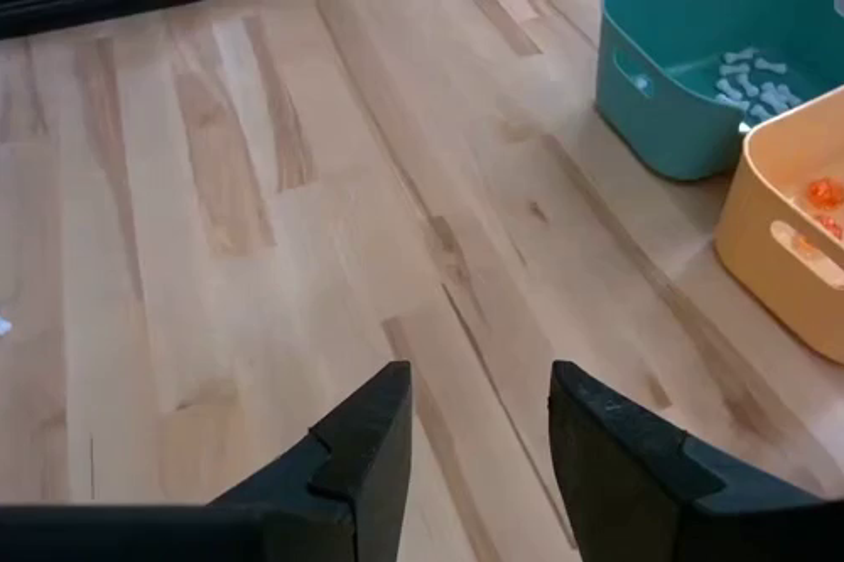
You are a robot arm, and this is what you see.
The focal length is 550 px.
The left/right gap between the gripper fingers and the small white plastic bone near 0,326 measures 273 mm to the left.
The horizontal and vertical correction to target the teal bin near 669,39 is 173 mm to the right and 100 mm up.
In the pointing direction, the distance still to close between the jaws and the small white plastic bone near 0,326 is 205 mm.
